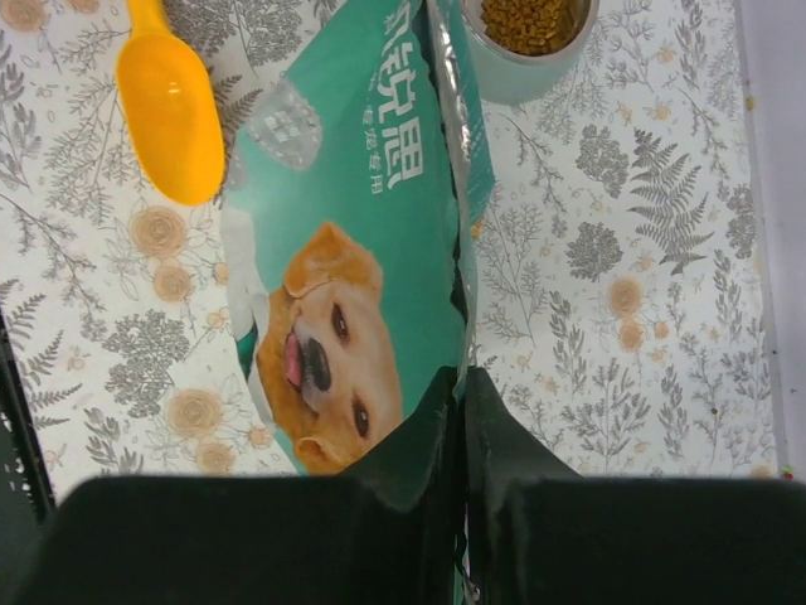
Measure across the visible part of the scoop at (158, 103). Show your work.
True span ≈ 6.1 cm
Edge pixels: (124, 112), (212, 90)
Span in the image = √((212 − 124)² + (112 − 90)²) = 91 px
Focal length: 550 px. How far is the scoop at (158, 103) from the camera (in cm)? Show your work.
Depth = focal length × true span ÷ span in the image = 550 × 6.1 ÷ 91 = 36.9 cm
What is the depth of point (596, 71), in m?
0.530
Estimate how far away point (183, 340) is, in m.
0.434
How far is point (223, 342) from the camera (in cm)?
44.4
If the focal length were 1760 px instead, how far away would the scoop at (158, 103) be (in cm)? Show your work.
Depth = focal length × true span ÷ span in the image = 1760 × 6.1 ÷ 91 = 118.0 cm
